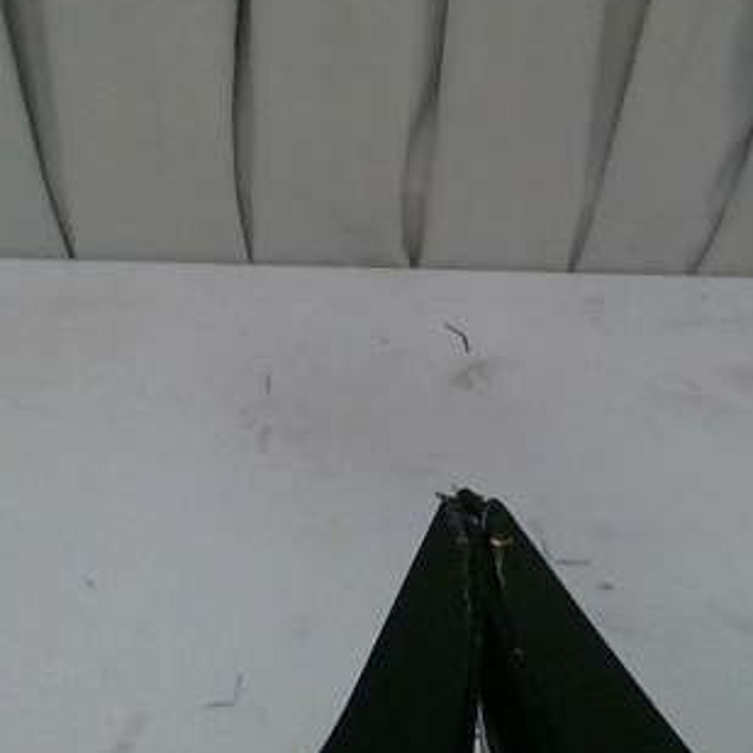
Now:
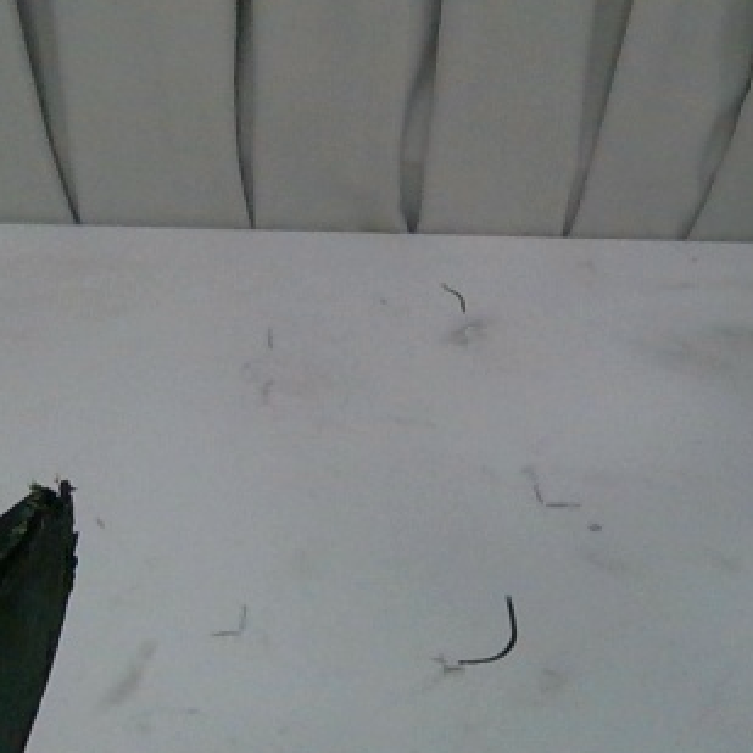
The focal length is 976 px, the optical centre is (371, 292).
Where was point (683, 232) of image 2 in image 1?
[692, 268]
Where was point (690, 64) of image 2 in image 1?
[700, 98]
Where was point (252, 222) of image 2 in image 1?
[250, 258]
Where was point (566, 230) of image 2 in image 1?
[572, 265]
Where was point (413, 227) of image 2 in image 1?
[414, 263]
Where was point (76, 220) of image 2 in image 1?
[70, 255]
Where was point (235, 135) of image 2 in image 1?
[232, 169]
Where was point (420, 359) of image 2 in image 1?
[422, 403]
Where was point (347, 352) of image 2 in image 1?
[347, 396]
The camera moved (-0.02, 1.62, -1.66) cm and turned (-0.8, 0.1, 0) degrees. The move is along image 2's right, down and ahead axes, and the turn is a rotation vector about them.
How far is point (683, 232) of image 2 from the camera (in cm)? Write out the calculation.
Match in image 1: (692, 268)
Lens distortion: small
Without the rotation = (692, 268) rotated by (0.8, -0.1, 0) degrees = (690, 254)
Disparity in y = 254 - 232 = 22 px
Pixels from centre = 254 - 292 = -38 px
Depth = (focal length * move down - pixels from centre * move ahead) / disparity = (976 * 1.62 - (-38) * (-1.66)) / 22 = (1581.12 - 63.08) / 22 = 1518.04 / 22 = 69.0 cm
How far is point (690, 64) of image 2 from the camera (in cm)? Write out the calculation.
Match in image 1: (700, 98)
Lens distortion: small
Without the rotation = (700, 98) rotated by (0.8, -0.1, 0) degrees = (699, 84)
Disparity in y = 84 - 64 = 20 px
Pixels from centre = 84 - 292 = -208 px
Depth = (focal length * move down - pixels from centre * move ahead) / disparity = (976 * 1.62 - (-208) * (-1.66)) / 20 = (1581.12 - 345.28) / 20 = 1235.84 / 20 = 61.8 cm
